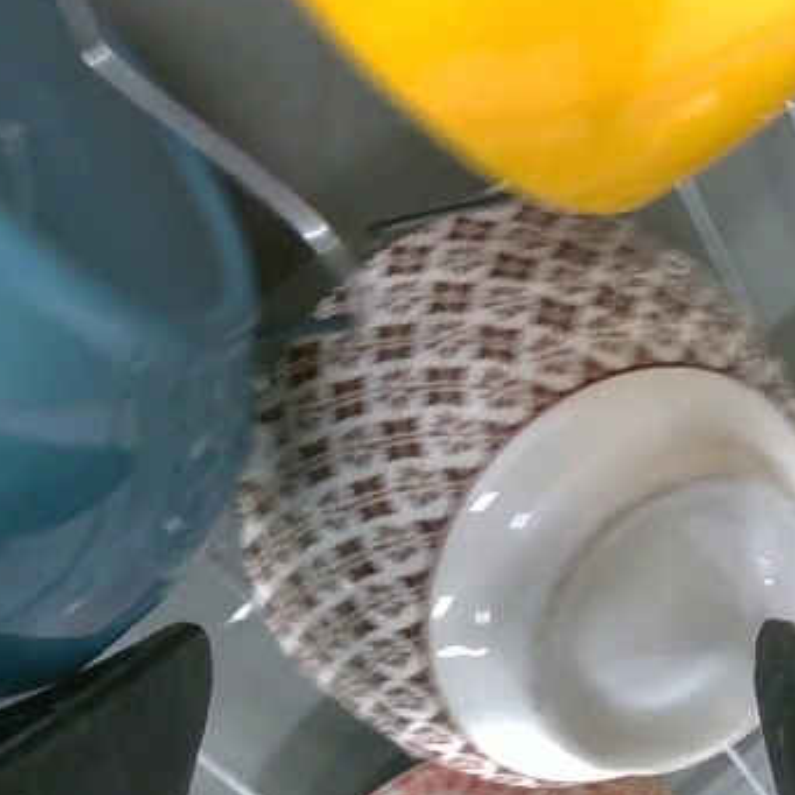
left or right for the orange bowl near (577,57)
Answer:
right
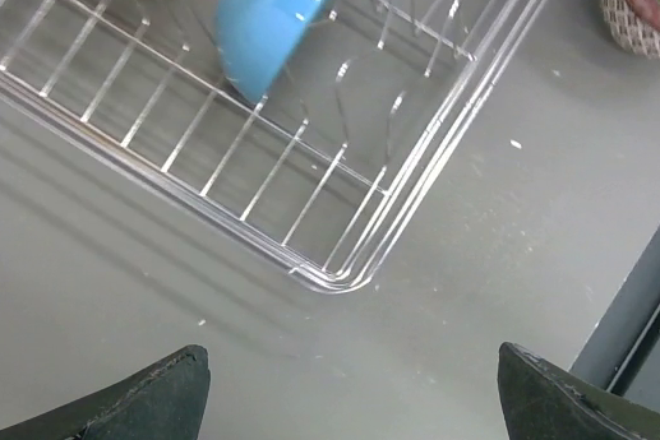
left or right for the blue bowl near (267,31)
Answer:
left
